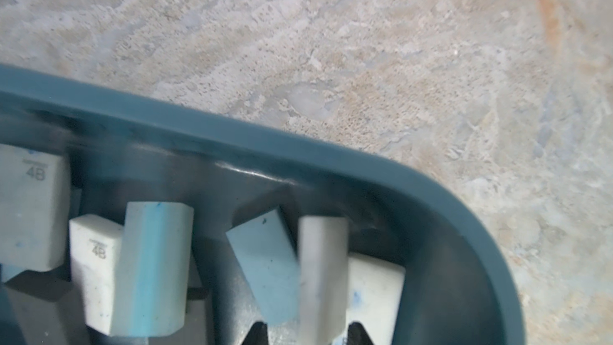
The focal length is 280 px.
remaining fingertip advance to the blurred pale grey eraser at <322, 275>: 17 mm
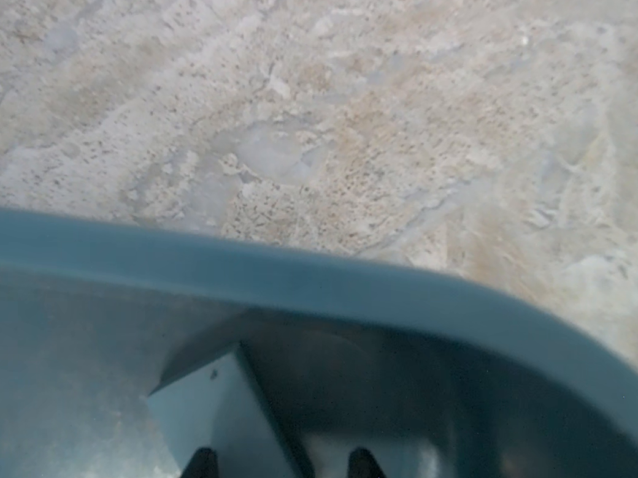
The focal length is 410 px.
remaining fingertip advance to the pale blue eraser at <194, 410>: 7 mm
